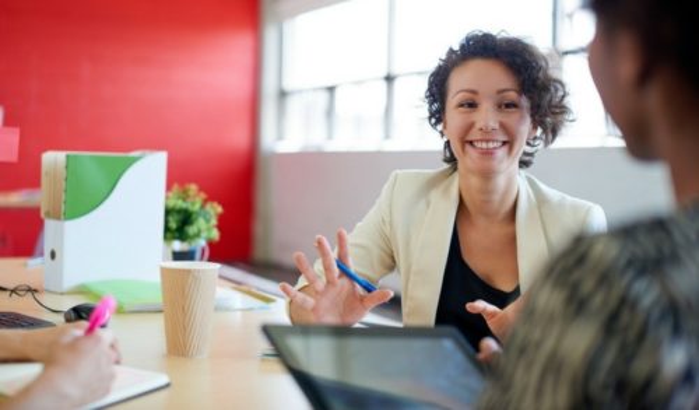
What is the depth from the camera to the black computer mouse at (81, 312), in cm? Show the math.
Opposite edges: (63, 313), (94, 309)
True span across the line of sight ~ 6.0 cm
Span in the image = sqrt((94 - 63)**2 + (313 - 309)**2) = 31 px
Focal length ~ 780 px
Distance from the camera = focal length * true span / span in the image = 780 * 6.0 / 31 = 151.0 cm
